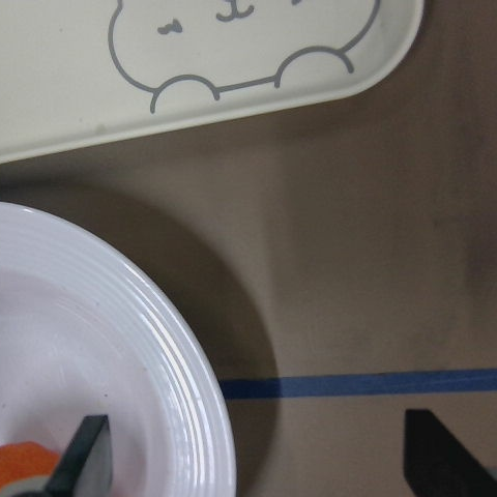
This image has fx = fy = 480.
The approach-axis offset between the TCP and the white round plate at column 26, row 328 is 0.080m.
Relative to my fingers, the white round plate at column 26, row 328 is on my left.
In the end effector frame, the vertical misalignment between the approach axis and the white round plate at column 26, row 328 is 0.012m up.
